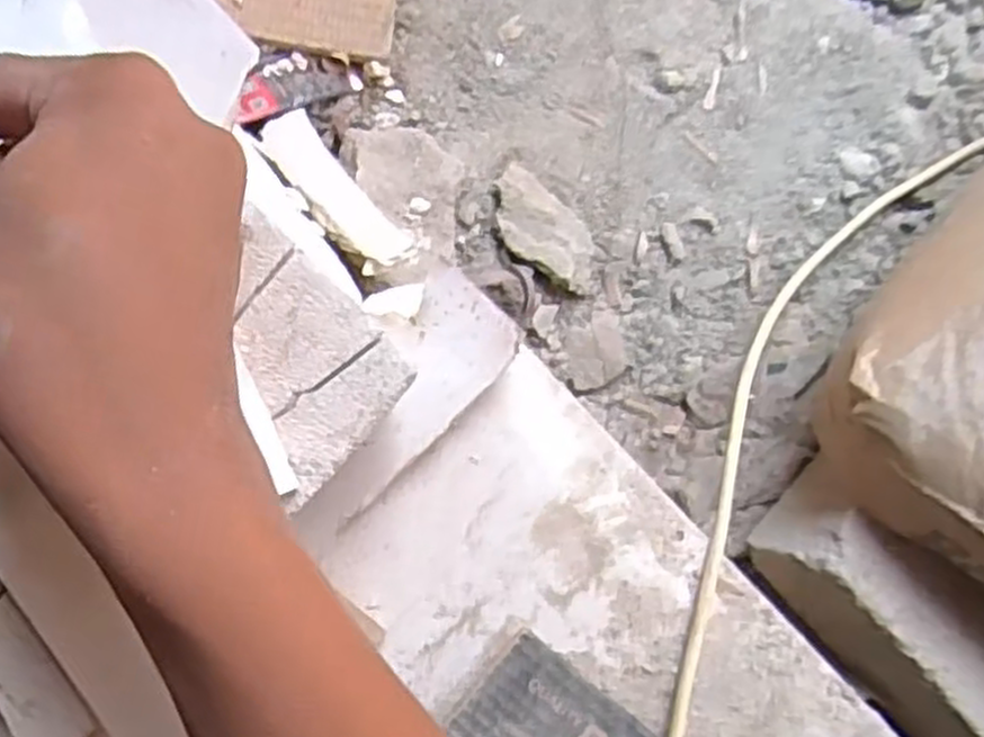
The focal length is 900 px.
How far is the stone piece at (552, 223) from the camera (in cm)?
53.6
